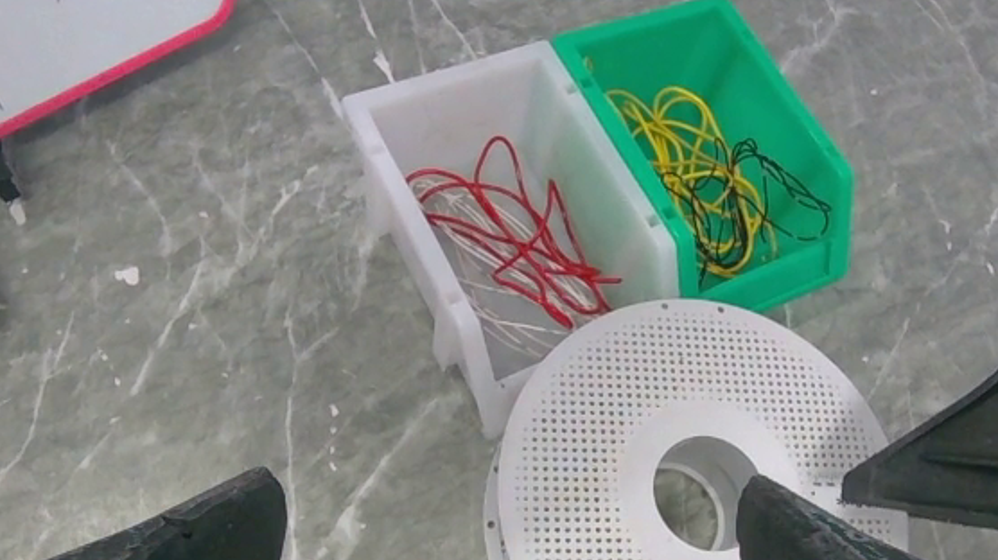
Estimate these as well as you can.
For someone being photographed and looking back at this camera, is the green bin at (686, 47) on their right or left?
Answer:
left
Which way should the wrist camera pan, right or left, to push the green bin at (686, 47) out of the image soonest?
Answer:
left
